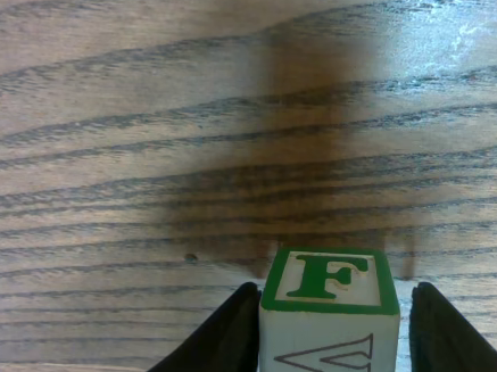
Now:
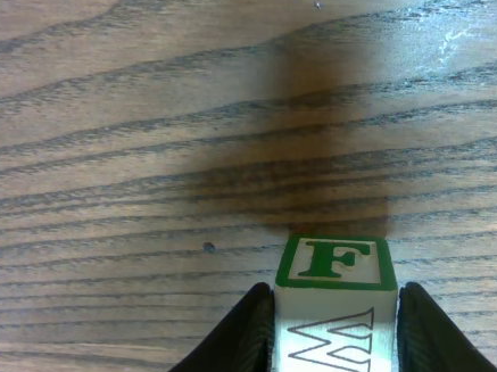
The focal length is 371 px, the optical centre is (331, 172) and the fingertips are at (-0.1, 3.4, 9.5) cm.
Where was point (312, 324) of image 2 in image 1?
[303, 353]
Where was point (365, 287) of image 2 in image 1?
[363, 310]
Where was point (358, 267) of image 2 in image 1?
[355, 286]
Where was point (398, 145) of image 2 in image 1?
[404, 150]
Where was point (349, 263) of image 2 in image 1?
[345, 281]
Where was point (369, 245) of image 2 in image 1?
[366, 259]
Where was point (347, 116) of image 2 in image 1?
[348, 117]
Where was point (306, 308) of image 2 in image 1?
[295, 335]
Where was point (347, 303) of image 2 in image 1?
[342, 328]
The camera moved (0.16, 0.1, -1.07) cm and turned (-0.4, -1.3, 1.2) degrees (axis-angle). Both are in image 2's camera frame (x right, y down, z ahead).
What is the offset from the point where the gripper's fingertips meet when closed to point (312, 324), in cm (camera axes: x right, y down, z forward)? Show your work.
In image 1: (303, 353)
Lens distortion: small
With the camera's turn undone = (303, 353) rotated by (0.4, 1.3, -1.2) degrees = (315, 350)
Disparity in y = 350 - 324 = 26 px
Pixels from centre = 350 - 172 = 178 px
Depth = (focal length × move down - pixels from centre × move ahead) / disparity = (371 × 0.1 - 178 × (-1.07)) / 26 = (37.1 - (-190.46)) / 26 = 227.56 / 26 = 8.8 cm
Right of the camera = (x - centre x) × depth / focal length = (312 - 331) × 8.8 / 371 = -0.5 cm
Down from the camera = (y - centre y) × depth / focal length = (324 - 172) × 8.8 / 371 = 3.6 cm
From the fingertips = (right, down, depth) - fingertips = (-0.5, 3.6, 8.8) - (-0.1, 3.4, 9.5) = (-0.4, 0.2, -0.7) cm
Would the fingertips close on that exact spot? yes
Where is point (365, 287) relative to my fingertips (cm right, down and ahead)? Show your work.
In image 1: (363, 310)
Lens distortion: small
With the camera's turn undone = (363, 310) rotated by (0.4, 1.3, -1.2) degrees = (374, 307)
Disparity in y = 307 - 287 = 20 px
Pixels from centre = 307 - 172 = 135 px
Depth = (focal length × move down - pixels from centre × move ahead) / disparity = (371 × 0.1 - 135 × (-1.07)) / 20 = (37.1 - (-144.45)) / 20 = 181.55 / 20 = 9.1 cm
Right of the camera = (x - centre x) × depth / focal length = (365 - 331) × 9.1 / 371 = 0.8 cm
Down from the camera = (y - centre y) × depth / focal length = (287 - 172) × 9.1 / 371 = 2.8 cm
From the fingertips = (right, down, depth) - fingertips = (0.8, 2.8, 9.1) - (-0.1, 3.4, 9.5) = (0.9, -0.6, -0.4) cm
Would the fingertips close on that exact spot? yes
